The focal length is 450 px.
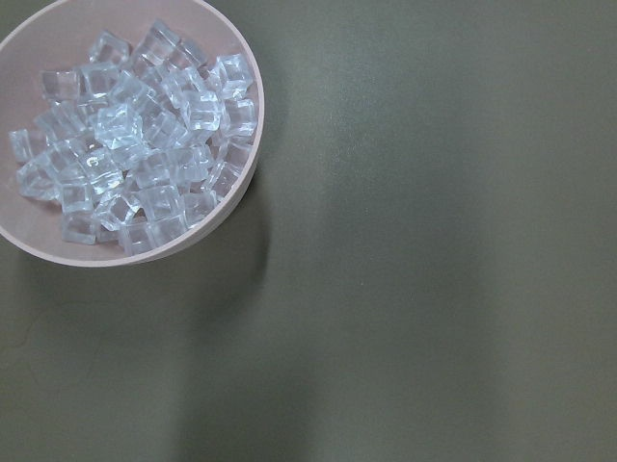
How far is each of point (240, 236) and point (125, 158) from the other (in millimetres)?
105

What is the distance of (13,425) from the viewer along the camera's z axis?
339 mm

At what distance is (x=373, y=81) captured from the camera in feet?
1.29

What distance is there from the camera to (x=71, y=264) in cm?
26.4

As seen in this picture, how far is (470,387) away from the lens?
1.087 feet

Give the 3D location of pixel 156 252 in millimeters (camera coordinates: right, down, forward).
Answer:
(-91, 14, 265)

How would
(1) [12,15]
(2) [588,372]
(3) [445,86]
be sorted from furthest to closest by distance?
(1) [12,15], (3) [445,86], (2) [588,372]

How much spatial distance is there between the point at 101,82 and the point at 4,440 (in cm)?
28.2

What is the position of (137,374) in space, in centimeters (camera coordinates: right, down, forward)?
(-13.3, 11.2, 34.4)

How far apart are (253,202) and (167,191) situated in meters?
0.08

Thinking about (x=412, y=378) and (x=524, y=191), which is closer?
(x=412, y=378)

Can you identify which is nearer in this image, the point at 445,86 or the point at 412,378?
the point at 412,378

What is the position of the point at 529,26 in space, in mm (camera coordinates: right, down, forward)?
(197, -182, 397)

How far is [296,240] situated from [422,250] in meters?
0.10

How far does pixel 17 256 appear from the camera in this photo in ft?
1.21

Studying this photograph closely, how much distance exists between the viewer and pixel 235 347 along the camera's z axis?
34.5cm

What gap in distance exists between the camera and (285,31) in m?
0.41

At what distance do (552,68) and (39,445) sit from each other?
1.698 feet

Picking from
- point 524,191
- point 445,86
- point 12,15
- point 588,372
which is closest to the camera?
point 588,372

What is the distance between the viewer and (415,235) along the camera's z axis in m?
0.36

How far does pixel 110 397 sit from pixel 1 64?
0.829 feet

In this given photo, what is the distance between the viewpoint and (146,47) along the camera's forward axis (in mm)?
341
